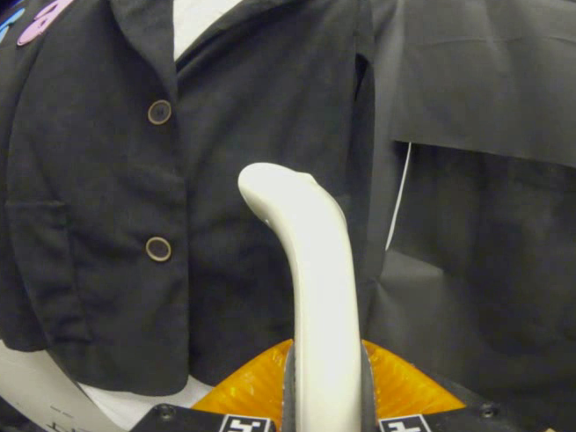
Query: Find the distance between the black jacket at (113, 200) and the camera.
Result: roughly 20.2 cm
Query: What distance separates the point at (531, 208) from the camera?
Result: roughly 44.6 cm
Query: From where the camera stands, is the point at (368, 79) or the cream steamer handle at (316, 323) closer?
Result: the cream steamer handle at (316, 323)
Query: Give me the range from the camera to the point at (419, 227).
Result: roughly 77.9 cm
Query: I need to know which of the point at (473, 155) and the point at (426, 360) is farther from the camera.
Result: the point at (426, 360)
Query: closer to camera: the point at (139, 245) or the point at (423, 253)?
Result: the point at (139, 245)
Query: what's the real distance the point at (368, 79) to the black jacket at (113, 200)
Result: roughly 30.2 cm
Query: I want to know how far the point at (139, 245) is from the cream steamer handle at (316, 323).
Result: roughly 17.2 cm
